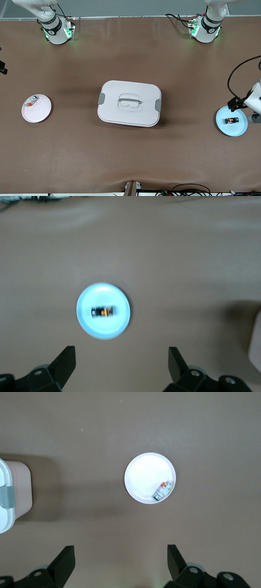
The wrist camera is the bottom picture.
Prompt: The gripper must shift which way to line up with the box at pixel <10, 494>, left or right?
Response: left

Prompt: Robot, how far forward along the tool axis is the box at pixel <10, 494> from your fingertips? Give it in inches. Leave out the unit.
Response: 11.6

